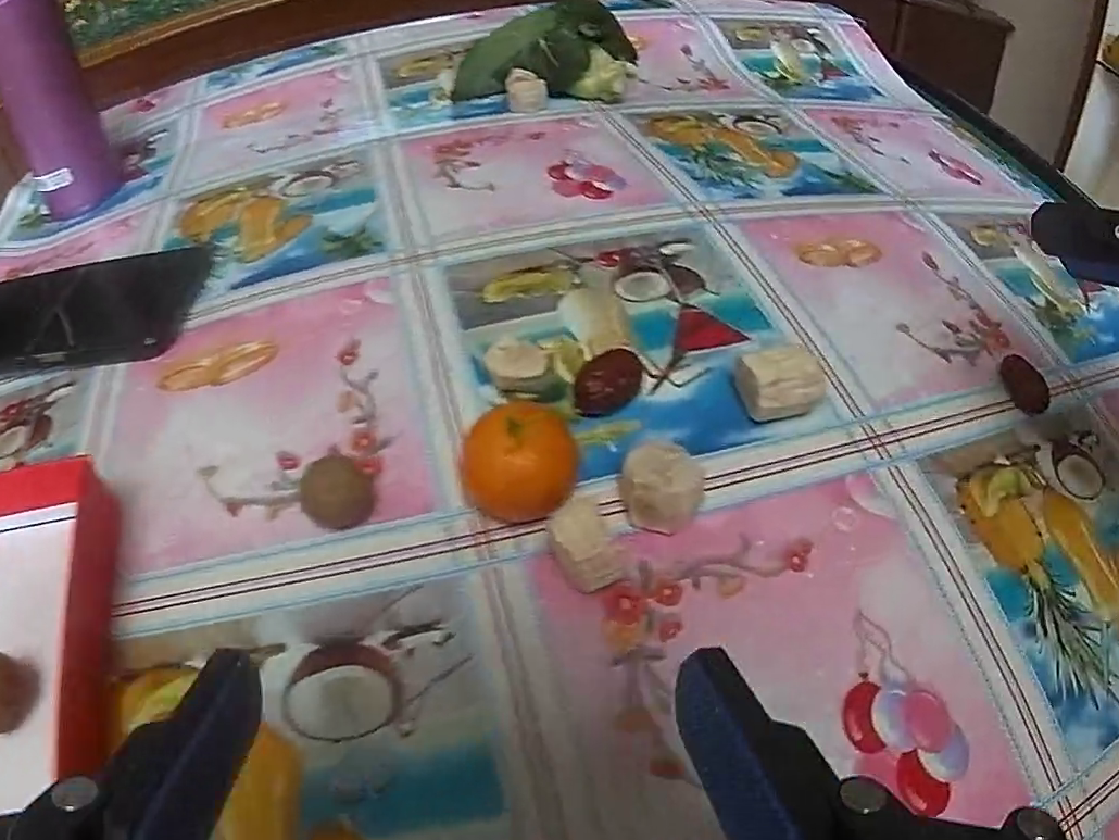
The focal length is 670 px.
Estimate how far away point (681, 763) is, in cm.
15.4
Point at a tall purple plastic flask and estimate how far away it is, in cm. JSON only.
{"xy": [20, 32], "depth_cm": 28.2}
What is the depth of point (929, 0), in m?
0.891
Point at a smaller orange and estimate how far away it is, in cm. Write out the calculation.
Location: (520, 453)
Edge pixels: (519, 401), (519, 522)
Apparent size = 522 - 401 = 121 px
Real size: about 3.5 cm
Distance = focal length * real size / apparent size = 670 * 3.5 / 121 = 19.4 cm
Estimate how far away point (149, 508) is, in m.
0.223
